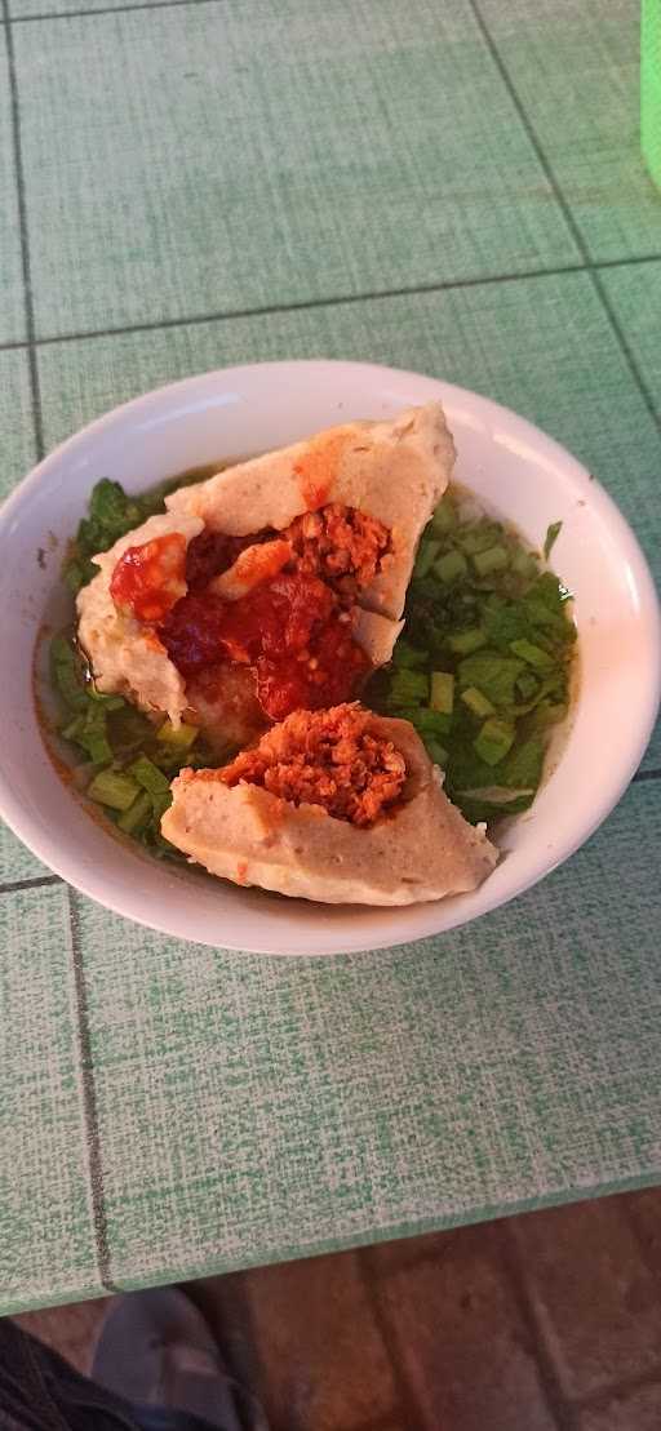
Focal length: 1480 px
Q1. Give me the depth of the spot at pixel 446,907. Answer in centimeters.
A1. Approximately 29.9 cm.

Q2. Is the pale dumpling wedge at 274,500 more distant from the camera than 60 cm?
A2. Nope

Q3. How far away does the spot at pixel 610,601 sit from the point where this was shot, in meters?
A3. Around 0.331 m.

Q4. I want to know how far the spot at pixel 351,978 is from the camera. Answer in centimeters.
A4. Its depth is about 34.4 cm.

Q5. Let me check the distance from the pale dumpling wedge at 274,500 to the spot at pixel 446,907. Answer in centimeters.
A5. I'd say 10.1 cm.

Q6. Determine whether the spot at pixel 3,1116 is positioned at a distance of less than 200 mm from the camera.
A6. Nope

